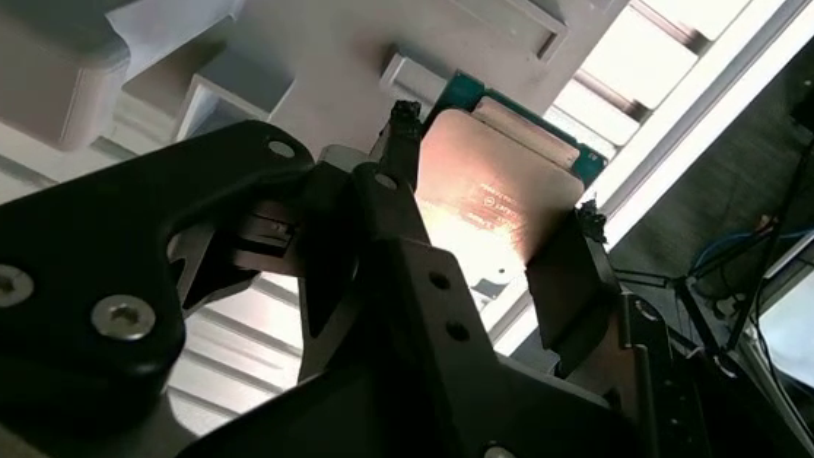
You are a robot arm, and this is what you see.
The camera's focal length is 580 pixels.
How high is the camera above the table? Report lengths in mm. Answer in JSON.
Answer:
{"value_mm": 263}
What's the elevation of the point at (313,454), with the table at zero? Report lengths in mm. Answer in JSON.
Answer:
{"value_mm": 225}
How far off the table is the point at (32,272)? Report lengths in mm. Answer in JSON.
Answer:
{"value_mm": 213}
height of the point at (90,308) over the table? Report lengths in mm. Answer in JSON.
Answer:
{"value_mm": 216}
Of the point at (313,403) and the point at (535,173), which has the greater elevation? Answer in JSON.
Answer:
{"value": "point at (313,403)"}
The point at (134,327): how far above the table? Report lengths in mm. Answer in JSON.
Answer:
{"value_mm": 216}
